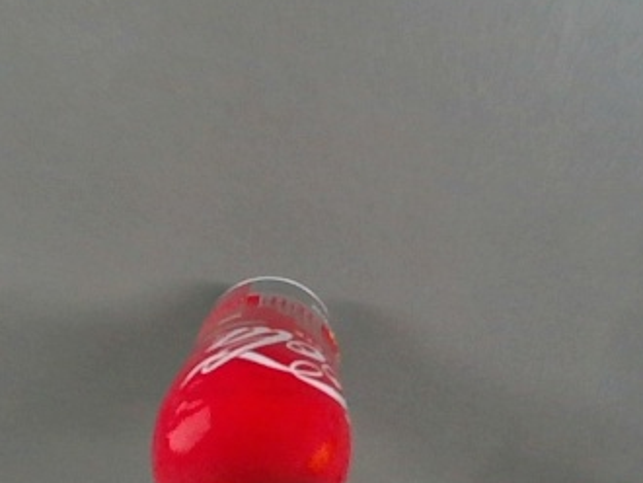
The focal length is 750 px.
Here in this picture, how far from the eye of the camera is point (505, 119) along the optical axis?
347mm

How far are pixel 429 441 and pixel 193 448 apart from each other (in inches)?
8.72

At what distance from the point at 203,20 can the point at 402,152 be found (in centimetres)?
10.6

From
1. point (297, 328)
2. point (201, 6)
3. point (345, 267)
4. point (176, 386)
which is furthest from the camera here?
point (345, 267)

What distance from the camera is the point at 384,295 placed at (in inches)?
14.04

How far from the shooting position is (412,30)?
0.338 metres

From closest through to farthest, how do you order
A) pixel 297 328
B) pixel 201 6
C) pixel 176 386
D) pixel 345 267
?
pixel 176 386, pixel 297 328, pixel 201 6, pixel 345 267

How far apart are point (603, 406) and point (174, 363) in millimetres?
211

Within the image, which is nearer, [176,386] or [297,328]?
[176,386]

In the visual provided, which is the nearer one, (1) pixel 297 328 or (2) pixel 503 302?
(1) pixel 297 328

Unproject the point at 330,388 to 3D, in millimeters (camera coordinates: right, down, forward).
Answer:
(2, 40, 202)

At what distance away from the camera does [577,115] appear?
1.143 feet

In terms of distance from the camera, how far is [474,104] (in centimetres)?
34.5

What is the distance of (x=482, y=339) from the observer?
36.3 cm

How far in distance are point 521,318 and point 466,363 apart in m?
0.033

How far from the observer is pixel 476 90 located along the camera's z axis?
1.128 ft

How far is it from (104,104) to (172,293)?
0.091 m

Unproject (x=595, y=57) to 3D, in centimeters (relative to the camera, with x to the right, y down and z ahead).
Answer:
(12.1, -8.1, 34.5)

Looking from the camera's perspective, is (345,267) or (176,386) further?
(345,267)

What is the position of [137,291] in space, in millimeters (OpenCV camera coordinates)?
(-87, 24, 349)

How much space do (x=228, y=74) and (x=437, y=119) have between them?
0.313 feet

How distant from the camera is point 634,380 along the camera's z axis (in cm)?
37.1

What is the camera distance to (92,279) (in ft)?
1.139
